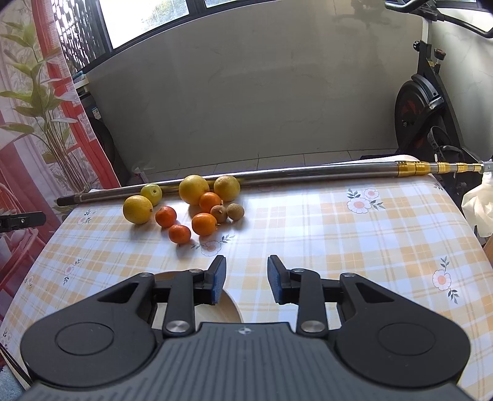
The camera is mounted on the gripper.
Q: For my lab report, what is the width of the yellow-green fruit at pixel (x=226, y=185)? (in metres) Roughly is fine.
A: 0.04 metres
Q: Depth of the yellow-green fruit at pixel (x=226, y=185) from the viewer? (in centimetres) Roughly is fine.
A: 39 centimetres
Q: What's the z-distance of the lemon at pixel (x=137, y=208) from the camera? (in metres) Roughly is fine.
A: 0.40 metres
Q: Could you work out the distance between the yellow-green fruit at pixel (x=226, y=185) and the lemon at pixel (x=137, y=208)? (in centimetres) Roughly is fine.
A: 17 centimetres
